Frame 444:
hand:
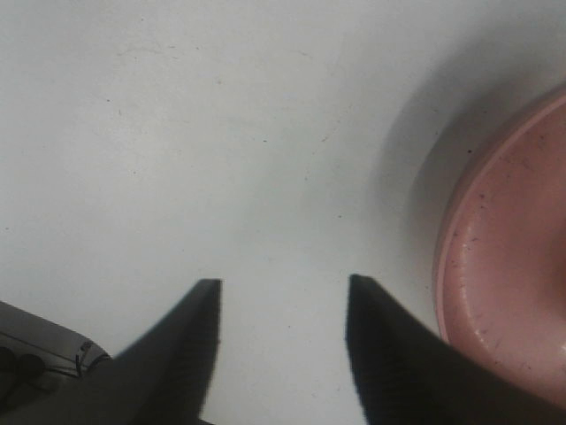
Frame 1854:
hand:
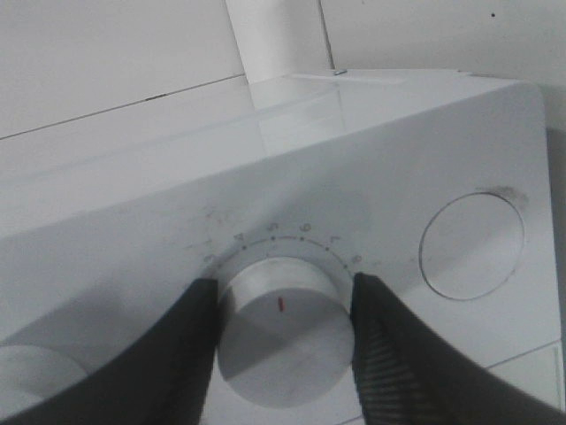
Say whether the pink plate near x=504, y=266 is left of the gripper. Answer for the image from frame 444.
Nope.
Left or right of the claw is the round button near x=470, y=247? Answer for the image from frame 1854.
Right, no doubt.
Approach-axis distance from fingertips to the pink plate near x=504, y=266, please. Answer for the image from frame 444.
10.8 cm ahead.
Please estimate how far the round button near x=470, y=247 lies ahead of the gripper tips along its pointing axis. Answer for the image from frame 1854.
Approx. 2.0 cm.
